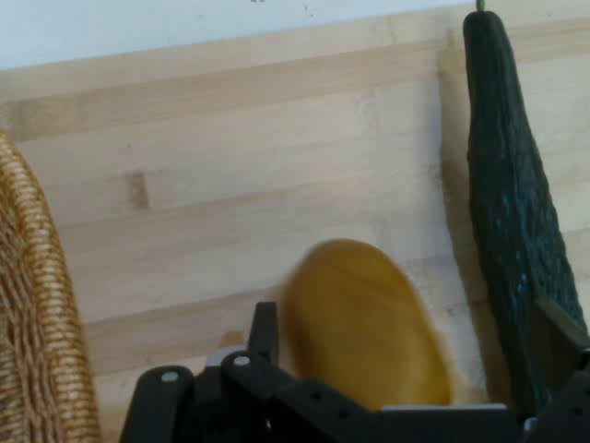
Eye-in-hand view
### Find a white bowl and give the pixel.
I don't see the white bowl anywhere in the frame.

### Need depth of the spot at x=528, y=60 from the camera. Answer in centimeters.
about 31.7 cm

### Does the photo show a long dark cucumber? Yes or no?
yes

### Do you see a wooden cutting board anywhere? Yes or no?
yes

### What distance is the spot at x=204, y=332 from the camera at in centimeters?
about 25.3 cm

